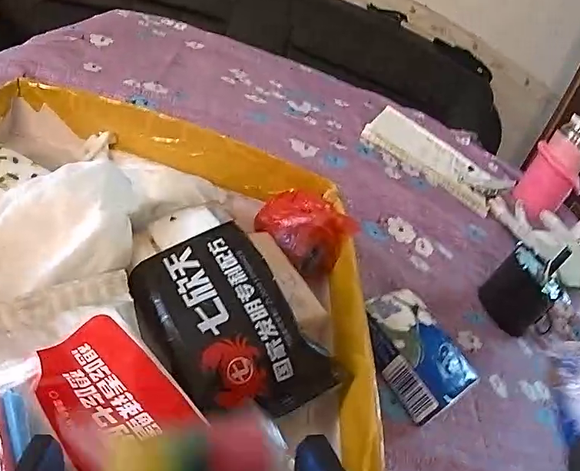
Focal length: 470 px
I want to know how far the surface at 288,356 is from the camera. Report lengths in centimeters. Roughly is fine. 18 cm
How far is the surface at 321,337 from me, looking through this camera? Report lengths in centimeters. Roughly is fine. 23 cm
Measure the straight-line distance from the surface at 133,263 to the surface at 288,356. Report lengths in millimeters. 80 mm
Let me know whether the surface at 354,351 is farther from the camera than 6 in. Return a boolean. true
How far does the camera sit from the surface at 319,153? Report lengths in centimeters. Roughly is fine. 46 cm
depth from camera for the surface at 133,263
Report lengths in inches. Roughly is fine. 8 in
